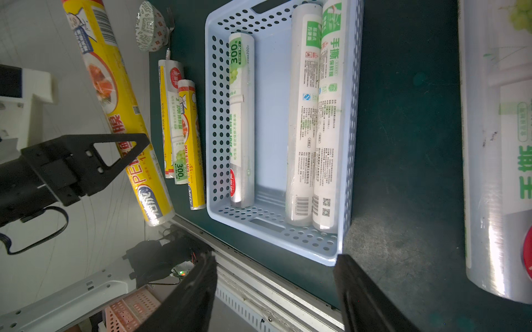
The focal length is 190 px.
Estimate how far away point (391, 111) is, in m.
0.253
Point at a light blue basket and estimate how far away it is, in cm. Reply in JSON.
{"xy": [259, 219], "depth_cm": 32.7}
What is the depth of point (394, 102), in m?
0.250
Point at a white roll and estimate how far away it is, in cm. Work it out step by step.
Pixel: (241, 40)
Opposite edges: (230, 119), (254, 119)
Size in the image = 254 − 230 = 24 px
Physical size ≈ 4.5 cm
Depth = focal length × physical size ÷ size in the image = 190 × 4.5 ÷ 24 = 35.6 cm
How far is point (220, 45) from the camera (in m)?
0.348
